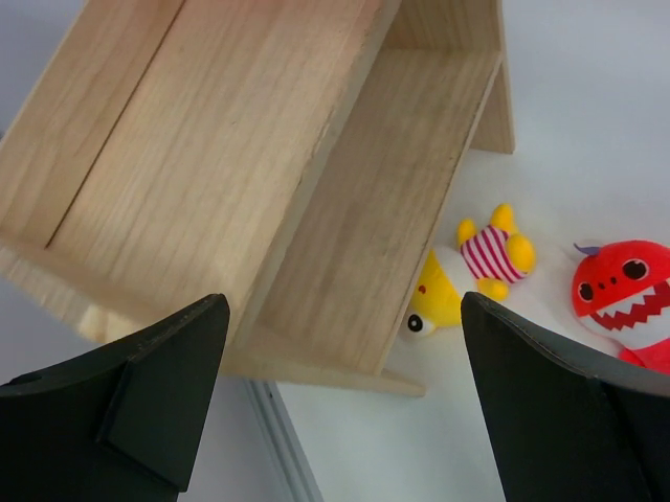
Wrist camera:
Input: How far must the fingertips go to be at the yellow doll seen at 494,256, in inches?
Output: 16.2
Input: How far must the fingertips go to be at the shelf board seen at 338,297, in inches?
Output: 10.8
